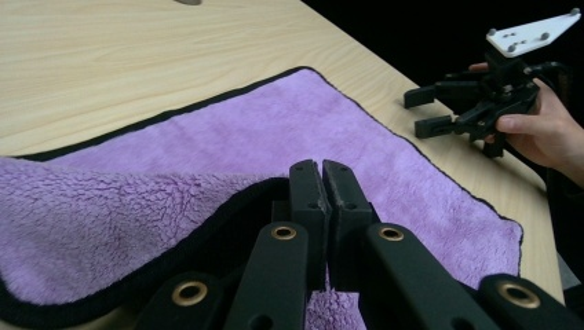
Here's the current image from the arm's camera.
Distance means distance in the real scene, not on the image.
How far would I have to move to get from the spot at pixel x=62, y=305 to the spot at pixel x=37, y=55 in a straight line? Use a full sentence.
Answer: As the crow flies, the spot at pixel x=62, y=305 to the spot at pixel x=37, y=55 is 19.8 centimeters.
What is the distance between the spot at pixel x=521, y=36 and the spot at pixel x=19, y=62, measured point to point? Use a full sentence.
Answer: The spot at pixel x=521, y=36 and the spot at pixel x=19, y=62 are 44.6 centimeters apart.
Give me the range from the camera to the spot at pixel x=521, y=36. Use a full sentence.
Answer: The spot at pixel x=521, y=36 lies at roughly 31.3 centimeters from the camera.
